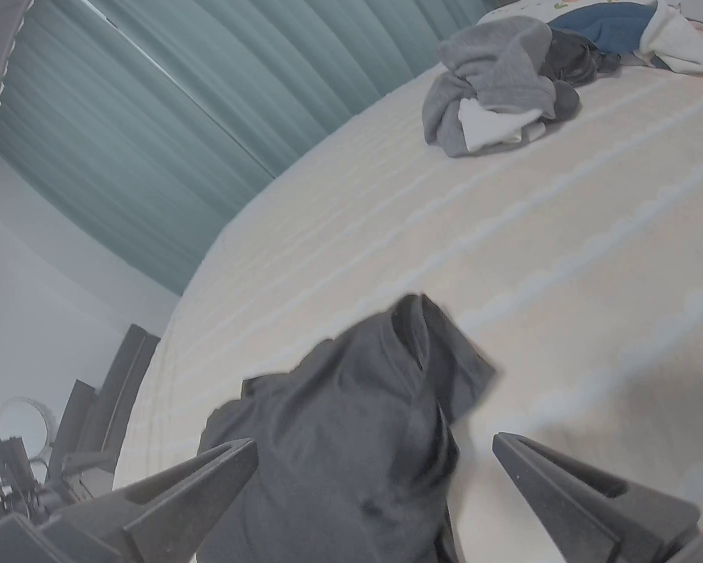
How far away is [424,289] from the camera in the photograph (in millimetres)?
219

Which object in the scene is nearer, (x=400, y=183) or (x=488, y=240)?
(x=488, y=240)

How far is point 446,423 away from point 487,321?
0.077 metres

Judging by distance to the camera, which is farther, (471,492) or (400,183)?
(400,183)

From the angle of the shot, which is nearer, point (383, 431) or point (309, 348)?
point (383, 431)

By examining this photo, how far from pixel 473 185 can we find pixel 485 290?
0.141 meters

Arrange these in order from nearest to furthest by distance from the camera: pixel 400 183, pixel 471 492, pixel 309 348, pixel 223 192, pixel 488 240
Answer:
pixel 471 492 < pixel 488 240 < pixel 309 348 < pixel 400 183 < pixel 223 192

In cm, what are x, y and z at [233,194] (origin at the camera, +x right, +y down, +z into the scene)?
(-79.3, -59.3, 165.0)

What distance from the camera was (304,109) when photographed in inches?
51.58

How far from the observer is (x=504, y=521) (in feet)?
0.278

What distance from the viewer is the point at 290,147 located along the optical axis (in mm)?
1456

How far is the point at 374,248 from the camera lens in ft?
0.998

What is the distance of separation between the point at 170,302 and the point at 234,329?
2.365 metres

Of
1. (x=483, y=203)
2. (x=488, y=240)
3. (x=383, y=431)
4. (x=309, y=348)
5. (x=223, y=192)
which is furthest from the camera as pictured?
(x=223, y=192)

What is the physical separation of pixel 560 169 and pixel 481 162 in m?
0.097

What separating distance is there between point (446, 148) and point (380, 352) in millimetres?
297

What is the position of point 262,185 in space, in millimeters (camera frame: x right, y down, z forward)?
(-575, -624, 1620)

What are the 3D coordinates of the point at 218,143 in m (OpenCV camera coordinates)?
(-0.806, -0.845, 1.404)

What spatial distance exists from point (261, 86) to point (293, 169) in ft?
1.995

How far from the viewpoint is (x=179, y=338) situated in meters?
0.689

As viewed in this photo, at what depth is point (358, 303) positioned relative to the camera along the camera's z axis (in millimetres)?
263

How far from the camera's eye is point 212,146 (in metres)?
1.414

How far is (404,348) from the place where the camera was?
0.522 ft
